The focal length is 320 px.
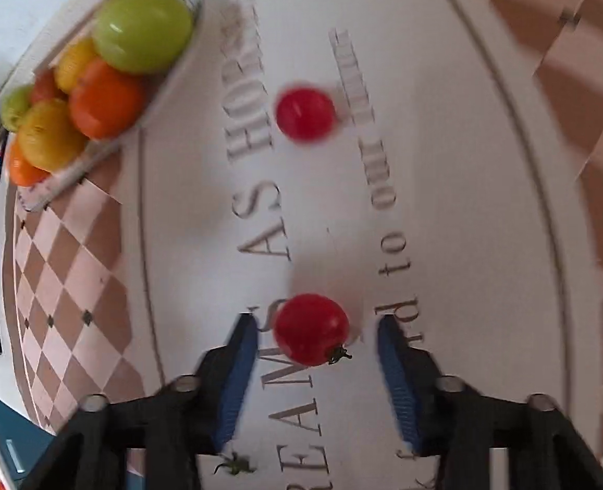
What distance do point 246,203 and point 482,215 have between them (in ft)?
0.39

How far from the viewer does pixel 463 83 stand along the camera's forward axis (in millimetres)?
133

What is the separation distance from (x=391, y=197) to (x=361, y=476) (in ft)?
0.47

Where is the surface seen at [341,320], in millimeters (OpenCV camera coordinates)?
(16, 31, 128)

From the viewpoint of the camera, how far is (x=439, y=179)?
5.33 inches

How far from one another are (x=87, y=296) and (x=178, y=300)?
0.356ft

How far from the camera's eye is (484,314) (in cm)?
12.4

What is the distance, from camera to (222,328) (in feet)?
0.56

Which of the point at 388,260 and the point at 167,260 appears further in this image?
the point at 167,260

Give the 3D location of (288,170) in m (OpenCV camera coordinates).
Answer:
(-0.007, -0.038, 0.162)

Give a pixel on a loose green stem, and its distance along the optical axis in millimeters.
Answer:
[233,465], 161 millimeters

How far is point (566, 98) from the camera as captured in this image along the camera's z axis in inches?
4.38

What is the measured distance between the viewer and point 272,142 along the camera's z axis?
0.17 m

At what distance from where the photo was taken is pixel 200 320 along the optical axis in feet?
0.57

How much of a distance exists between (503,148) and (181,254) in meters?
0.18

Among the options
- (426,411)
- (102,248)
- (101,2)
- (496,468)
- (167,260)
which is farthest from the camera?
(101,2)

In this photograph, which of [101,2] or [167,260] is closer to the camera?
[167,260]

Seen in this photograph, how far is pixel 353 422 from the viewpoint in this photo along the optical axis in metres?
0.14
